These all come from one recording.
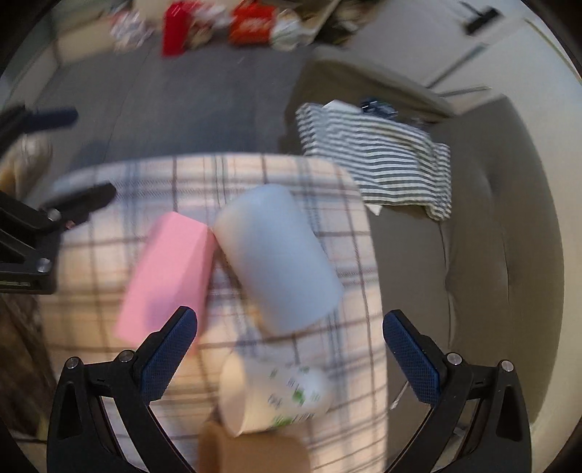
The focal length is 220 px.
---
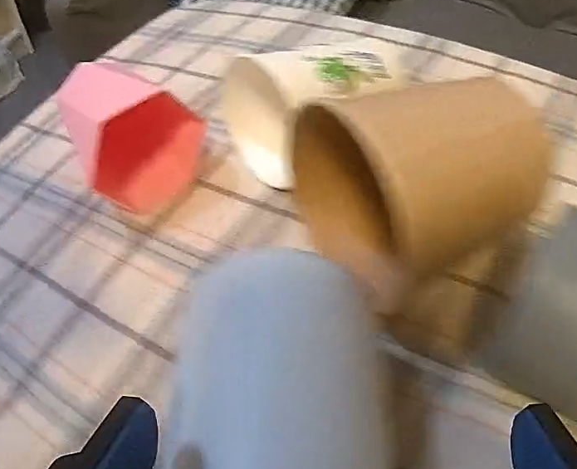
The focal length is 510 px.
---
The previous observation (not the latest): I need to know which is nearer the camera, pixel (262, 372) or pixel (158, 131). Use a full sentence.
In the depth comparison of pixel (262, 372) and pixel (158, 131), the closer one is pixel (262, 372).
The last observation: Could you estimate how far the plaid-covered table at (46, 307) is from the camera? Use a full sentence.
The depth of the plaid-covered table at (46, 307) is 0.239 meters.
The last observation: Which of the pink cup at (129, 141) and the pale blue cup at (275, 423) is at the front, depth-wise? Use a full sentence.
Comparing the pink cup at (129, 141) and the pale blue cup at (275, 423), the smaller distance from the camera belongs to the pale blue cup.
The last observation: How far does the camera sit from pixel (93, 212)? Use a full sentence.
The estimated depth of pixel (93, 212) from the camera is 0.278 meters.
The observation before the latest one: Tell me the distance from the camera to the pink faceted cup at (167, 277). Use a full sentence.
The distance between the lens and the pink faceted cup at (167, 277) is 0.129 meters.
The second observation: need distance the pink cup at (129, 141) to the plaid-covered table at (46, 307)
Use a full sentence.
Measured point to point, the pink cup at (129, 141) and the plaid-covered table at (46, 307) are 0.093 meters apart.
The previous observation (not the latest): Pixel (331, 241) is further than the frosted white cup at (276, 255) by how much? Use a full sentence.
Behind the frosted white cup at (276, 255), at a greater camera distance, sits pixel (331, 241), by 0.093 meters.
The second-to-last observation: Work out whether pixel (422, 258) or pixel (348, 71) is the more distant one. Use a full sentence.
Looking at pixel (422, 258) and pixel (348, 71), the one further back is pixel (422, 258).
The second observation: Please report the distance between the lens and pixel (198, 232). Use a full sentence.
The distance from the camera to pixel (198, 232) is 0.259 meters.
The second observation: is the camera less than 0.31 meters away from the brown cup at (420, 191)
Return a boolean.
True
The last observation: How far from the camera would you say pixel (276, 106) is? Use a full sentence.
Along the camera's viewing axis, pixel (276, 106) is 0.260 meters out.
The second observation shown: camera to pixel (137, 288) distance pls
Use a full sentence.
Looking through the camera, pixel (137, 288) is about 0.240 meters away.
